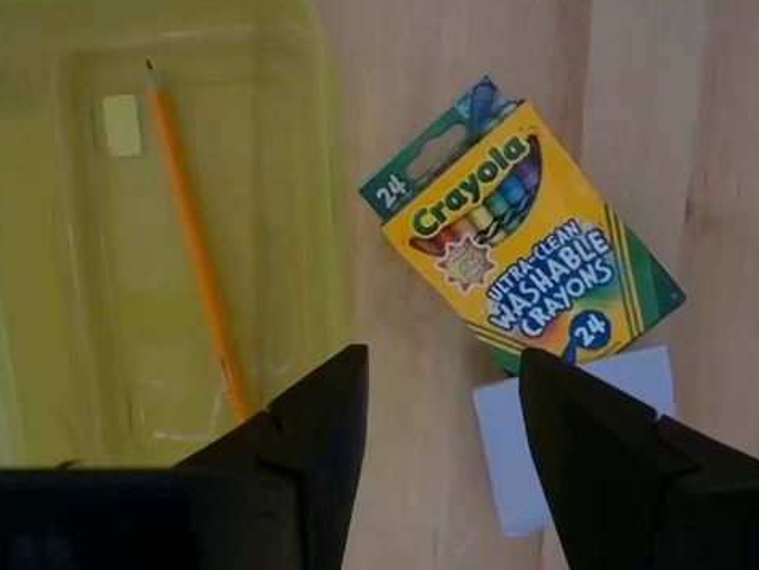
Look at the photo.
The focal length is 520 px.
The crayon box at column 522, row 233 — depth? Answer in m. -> 0.197 m
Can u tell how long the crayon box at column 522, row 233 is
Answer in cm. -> 11.7 cm
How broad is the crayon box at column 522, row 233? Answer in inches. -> 2.7 in
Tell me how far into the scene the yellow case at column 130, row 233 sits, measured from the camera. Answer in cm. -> 22.6 cm
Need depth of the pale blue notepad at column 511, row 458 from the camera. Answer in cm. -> 20.9 cm
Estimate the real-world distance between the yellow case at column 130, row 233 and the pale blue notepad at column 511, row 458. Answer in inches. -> 7.4 in
